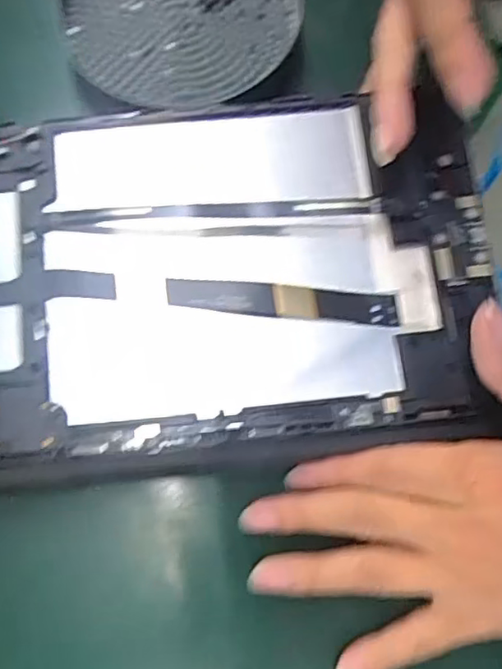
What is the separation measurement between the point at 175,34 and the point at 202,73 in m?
0.025

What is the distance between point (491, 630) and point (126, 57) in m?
0.301

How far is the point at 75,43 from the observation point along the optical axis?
304 millimetres

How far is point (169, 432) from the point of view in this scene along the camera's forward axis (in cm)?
22.9

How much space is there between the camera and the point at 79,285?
0.819 feet

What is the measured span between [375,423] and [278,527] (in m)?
0.057

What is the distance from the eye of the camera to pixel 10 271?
0.251 m

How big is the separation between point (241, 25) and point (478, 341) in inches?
7.96

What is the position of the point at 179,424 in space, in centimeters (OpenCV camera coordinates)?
(-2.8, 3.6, 23.0)

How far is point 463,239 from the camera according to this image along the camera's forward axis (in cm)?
26.0

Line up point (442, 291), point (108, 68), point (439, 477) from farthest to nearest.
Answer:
point (108, 68), point (442, 291), point (439, 477)

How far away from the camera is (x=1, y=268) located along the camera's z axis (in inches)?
9.89

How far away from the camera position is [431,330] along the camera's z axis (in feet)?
0.811

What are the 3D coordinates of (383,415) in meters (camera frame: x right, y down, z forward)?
(0.051, 0.033, 0.234)

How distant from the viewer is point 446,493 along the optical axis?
0.209 meters

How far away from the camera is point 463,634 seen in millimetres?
214

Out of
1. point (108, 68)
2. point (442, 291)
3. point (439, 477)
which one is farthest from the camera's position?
point (108, 68)

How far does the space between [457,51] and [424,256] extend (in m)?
0.074

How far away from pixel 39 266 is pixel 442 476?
179mm

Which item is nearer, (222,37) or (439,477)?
(439,477)

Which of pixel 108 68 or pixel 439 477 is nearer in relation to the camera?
pixel 439 477

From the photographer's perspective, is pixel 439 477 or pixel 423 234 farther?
pixel 423 234

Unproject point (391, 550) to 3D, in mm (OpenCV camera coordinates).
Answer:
(53, 83, 220)
